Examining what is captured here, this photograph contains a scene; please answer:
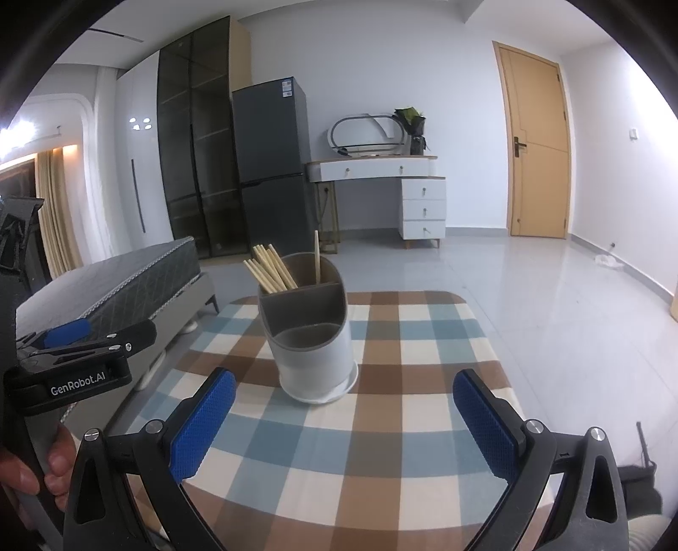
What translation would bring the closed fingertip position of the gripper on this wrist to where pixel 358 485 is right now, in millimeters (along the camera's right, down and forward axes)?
(12, 170, 99)

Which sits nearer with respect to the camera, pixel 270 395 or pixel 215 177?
pixel 270 395

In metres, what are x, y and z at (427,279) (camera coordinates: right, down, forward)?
(0.488, -0.088, 1.504)

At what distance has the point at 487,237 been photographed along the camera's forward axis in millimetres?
2269

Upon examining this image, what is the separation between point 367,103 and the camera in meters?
1.840

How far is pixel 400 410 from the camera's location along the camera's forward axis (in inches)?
12.52

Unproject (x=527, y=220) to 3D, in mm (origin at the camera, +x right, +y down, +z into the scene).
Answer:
(1931, -784, 2213)

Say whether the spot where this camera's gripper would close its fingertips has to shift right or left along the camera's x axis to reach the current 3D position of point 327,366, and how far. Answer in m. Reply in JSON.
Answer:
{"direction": "left", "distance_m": 0.024}

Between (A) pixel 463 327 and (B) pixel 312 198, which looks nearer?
(A) pixel 463 327

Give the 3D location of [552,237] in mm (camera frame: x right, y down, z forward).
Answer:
(2370, -656, 2257)

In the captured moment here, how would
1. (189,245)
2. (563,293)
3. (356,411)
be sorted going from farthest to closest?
(563,293)
(189,245)
(356,411)

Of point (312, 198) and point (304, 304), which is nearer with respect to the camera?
point (304, 304)

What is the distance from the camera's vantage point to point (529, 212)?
216.9 centimetres

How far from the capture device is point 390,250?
203.6cm

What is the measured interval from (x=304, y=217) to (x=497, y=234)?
1.916m

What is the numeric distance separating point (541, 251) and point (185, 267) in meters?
2.647

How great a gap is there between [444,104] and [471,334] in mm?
2335

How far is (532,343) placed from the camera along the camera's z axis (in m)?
0.878

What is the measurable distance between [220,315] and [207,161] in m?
1.791

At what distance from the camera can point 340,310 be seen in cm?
33.7

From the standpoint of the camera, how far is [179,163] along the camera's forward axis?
66.89 inches

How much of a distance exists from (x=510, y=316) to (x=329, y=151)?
1931mm

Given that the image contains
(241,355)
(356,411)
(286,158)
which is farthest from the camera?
(286,158)

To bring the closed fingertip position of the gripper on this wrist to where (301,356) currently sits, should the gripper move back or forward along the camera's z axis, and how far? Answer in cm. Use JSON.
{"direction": "forward", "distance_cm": 16.3}

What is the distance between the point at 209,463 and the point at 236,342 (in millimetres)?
273

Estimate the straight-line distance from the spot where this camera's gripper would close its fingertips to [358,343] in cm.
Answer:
33.6

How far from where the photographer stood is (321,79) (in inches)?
68.61
